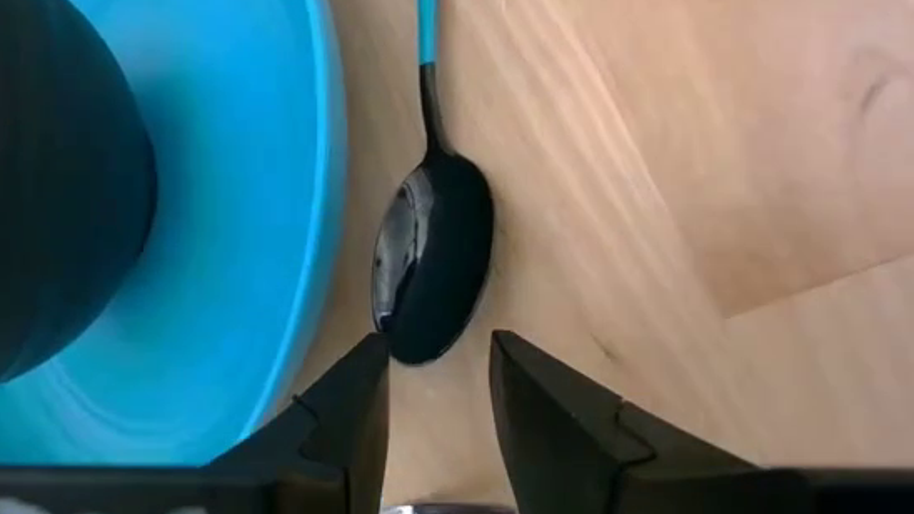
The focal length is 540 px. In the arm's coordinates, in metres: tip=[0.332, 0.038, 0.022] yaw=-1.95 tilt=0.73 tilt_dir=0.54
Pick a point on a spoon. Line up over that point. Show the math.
Spoon: pixel (437, 231)
Where the gripper would land: (498, 342)
Error right in the picture: about -0.006 m
Error up in the picture: about 0.027 m
Picture right, in the arm's axes = (cos(yaw), sin(yaw)) = (cos(-1.95), sin(-1.95)) = (-0.370, -0.929)
Picture up, in the arm's axes = (-sin(yaw), cos(yaw)) = (0.929, -0.370)
Move = error right * picture right + error up * picture up = -0.006 * (-0.370, -0.929) + 0.027 * (0.929, -0.370) = (0.027, -0.004) m
Goal = tip + move = (0.332, 0.038) + (0.027, -0.004) = (0.359, 0.034) m
Length of the move = sqrt(0.027^2 + (-0.004)^2) = 0.027 m
Already lined up (within 0.02 m)? 0.027 >= 0.02, so no
